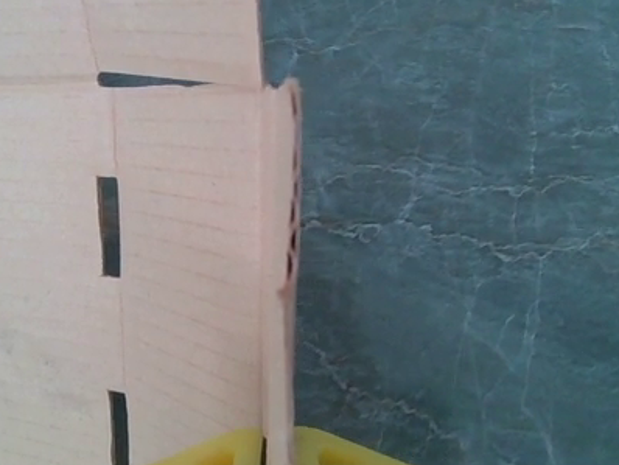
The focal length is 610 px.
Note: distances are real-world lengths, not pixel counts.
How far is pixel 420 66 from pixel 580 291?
0.082 m

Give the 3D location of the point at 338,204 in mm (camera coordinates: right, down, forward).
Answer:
(8, -8, 181)

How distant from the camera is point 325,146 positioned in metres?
0.187

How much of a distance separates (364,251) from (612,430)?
0.252 ft

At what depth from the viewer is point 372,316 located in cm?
17.0

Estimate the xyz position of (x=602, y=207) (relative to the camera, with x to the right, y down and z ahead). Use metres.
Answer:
(0.081, -0.007, 0.171)

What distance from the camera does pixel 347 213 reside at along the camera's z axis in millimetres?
180

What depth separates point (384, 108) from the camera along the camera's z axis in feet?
0.621

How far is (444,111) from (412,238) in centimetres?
4.2

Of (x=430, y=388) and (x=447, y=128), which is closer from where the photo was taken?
(x=430, y=388)

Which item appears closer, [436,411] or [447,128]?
[436,411]

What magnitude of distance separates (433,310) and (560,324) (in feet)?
0.108

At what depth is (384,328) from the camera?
169 mm

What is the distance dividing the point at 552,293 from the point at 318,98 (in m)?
0.090

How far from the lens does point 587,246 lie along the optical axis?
0.169 metres

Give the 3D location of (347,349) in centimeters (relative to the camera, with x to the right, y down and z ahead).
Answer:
(1.0, 3.2, 16.8)

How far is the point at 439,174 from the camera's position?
7.10 inches

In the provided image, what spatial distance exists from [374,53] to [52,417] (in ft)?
0.471

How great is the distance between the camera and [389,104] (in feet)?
0.620

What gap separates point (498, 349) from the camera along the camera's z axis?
0.163 m
